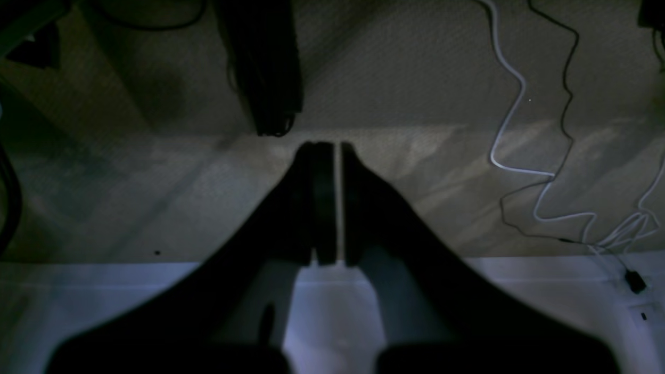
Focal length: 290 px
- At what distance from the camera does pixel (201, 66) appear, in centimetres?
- Relative to the camera, pixel (201, 66) sits at a depth of 59 centimetres.
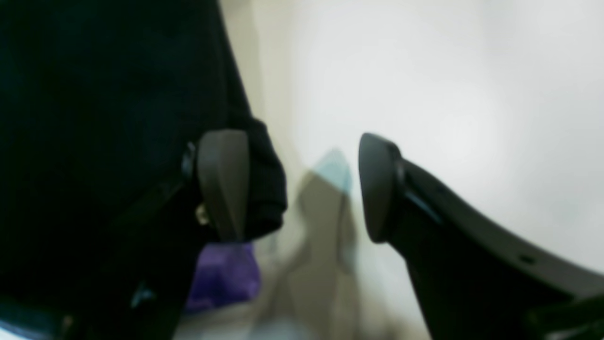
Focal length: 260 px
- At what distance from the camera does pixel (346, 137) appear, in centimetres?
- Relative to the camera, pixel (346, 137) sits at a depth of 13 centimetres.
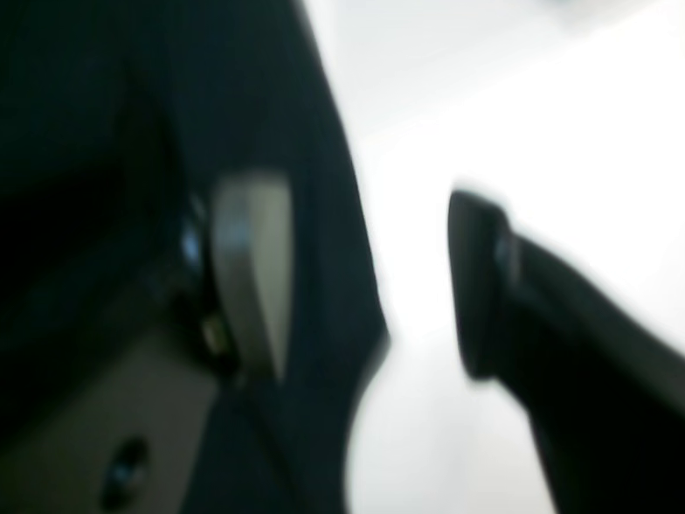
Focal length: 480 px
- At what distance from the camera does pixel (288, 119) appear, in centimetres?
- Relative to the camera, pixel (288, 119) sits at a depth of 18 centimetres.
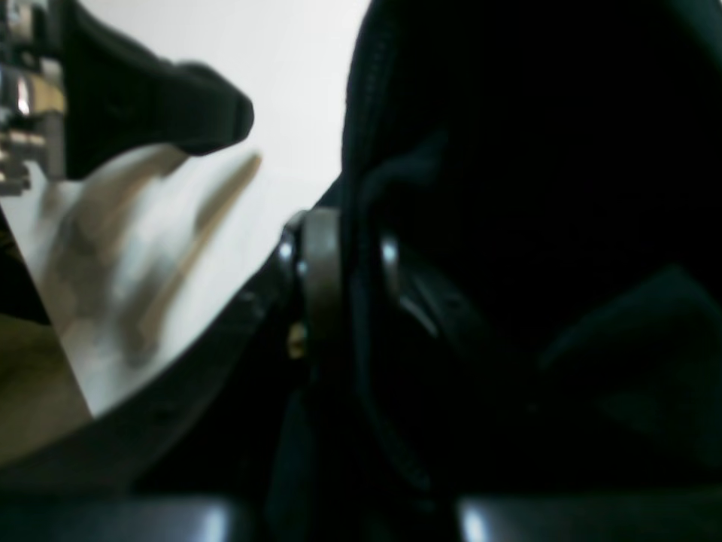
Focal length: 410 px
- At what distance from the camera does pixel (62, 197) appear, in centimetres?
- Relative to the camera, pixel (62, 197) sits at a depth of 25 centimetres.
